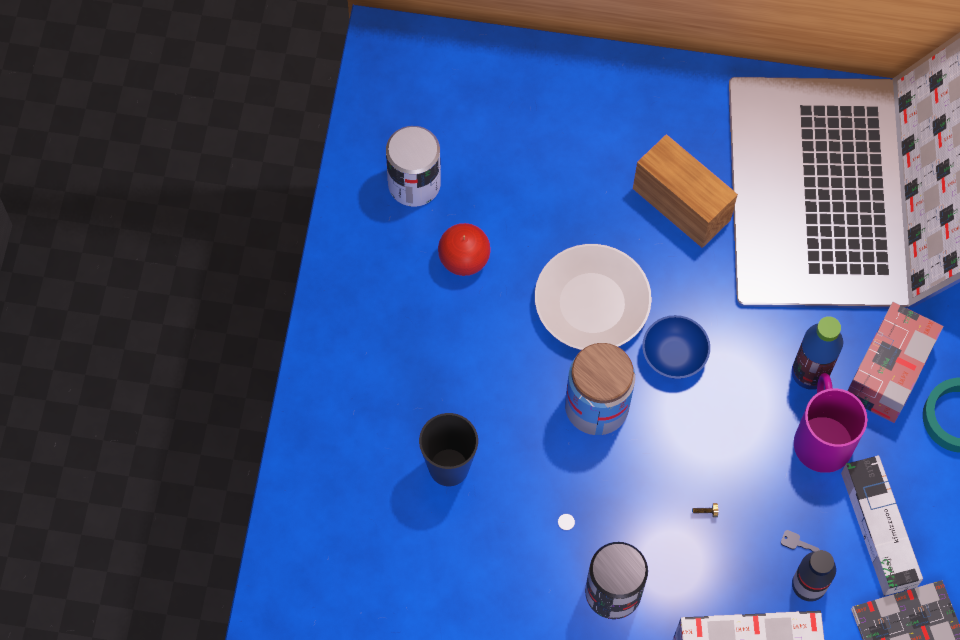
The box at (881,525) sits 9.1 ft from the camera.
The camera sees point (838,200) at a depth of 9.8 ft.
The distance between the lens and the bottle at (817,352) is 9.2 ft.
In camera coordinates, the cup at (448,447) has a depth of 9.4 ft.
